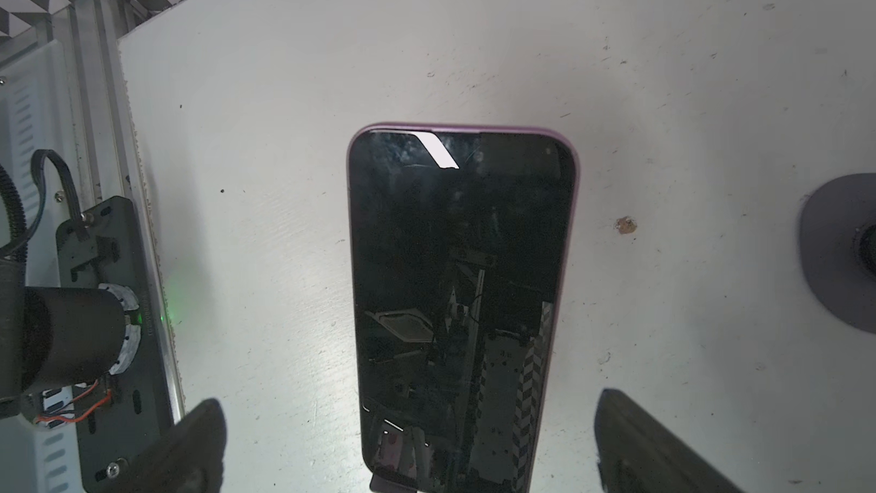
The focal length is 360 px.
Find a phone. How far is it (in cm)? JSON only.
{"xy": [463, 198], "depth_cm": 11.3}
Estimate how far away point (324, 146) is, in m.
0.28
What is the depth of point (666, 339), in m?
0.21
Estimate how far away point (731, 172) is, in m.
0.22
